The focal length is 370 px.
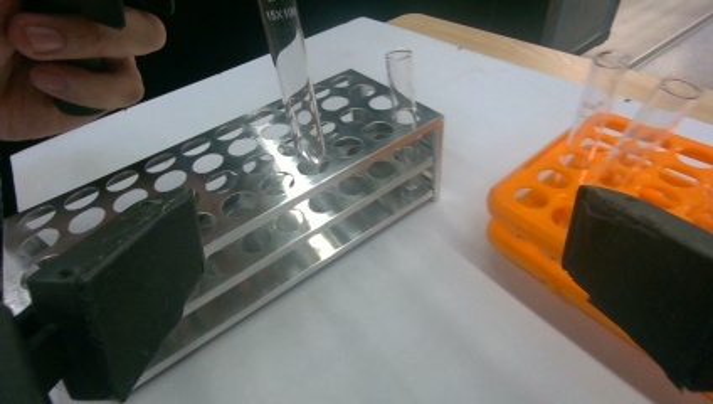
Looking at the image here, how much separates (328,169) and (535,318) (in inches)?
5.61

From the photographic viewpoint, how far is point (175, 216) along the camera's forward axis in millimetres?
76

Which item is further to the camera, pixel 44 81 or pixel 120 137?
pixel 120 137

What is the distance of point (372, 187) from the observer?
0.762ft

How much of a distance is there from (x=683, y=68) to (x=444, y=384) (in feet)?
6.85

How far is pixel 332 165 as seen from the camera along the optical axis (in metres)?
0.20

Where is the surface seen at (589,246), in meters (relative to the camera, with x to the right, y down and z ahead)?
(0.049, 0.010, 0.077)

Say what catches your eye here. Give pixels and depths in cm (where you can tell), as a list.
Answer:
- steel rack (211, 209): 19.0 cm
- held test tube (290, 83)
- orange rack (537, 197): 20.6 cm

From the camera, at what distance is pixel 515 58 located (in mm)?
461

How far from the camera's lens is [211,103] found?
425 millimetres

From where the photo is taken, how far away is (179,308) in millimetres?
77

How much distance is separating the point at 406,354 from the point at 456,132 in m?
0.21

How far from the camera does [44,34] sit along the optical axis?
151mm

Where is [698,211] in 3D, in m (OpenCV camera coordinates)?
(0.173, 0.005, 0.183)

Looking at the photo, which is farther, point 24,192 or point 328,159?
point 24,192

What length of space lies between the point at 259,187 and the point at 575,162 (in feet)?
0.61

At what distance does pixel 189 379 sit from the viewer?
20.1cm

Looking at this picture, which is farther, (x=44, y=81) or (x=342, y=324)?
(x=342, y=324)
